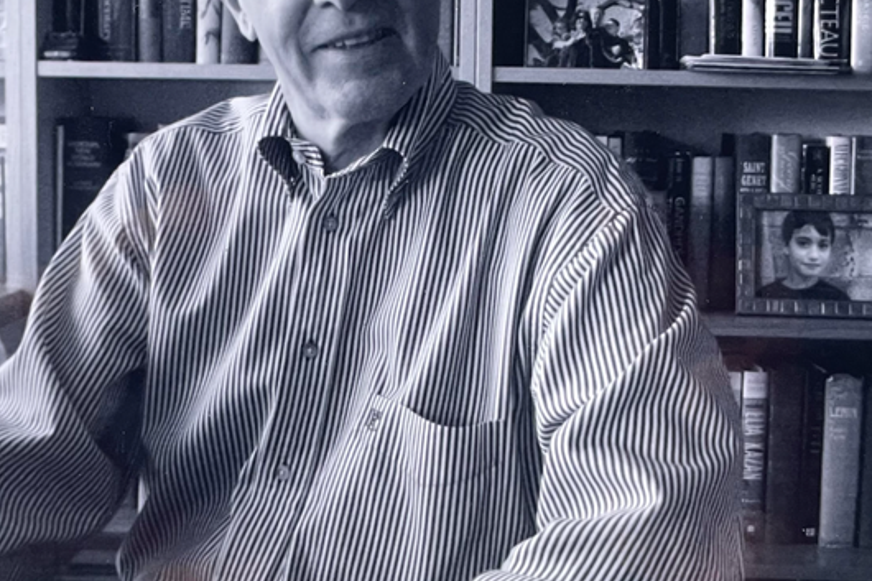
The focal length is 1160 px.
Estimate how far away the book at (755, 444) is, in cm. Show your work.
Opposite edges: (754, 369), (753, 540)
Physical size: about 25.0 cm
Apparent size = sqrt((754 - 753)^2 + (540 - 369)^2) = 171 px
Depth = focal length * physical size / apparent size = 1160 * 25.0 / 171 = 169.6 cm
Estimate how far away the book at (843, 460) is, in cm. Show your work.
Opposite edges: (845, 373), (837, 548)
Physical size: about 25.3 cm
Apparent size = sqrt((845 - 837)^2 + (548 - 373)^2) = 175 px
Depth = focal length * physical size / apparent size = 1160 * 25.3 / 175 = 167.7 cm
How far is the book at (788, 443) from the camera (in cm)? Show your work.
Opposite edges: (788, 364), (782, 543)
Physical size: about 26.2 cm
Apparent size = sqrt((788 - 782)^2 + (543 - 364)^2) = 179 px
Depth = focal length * physical size / apparent size = 1160 * 26.2 / 179 = 169.8 cm
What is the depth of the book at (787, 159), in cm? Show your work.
Opposite edges: (786, 133), (784, 193)
Physical size: about 8.6 cm
Apparent size = sqrt((786 - 784)^2 + (193 - 133)^2) = 60 px
Depth = focal length * physical size / apparent size = 1160 * 8.6 / 60 = 166.3 cm
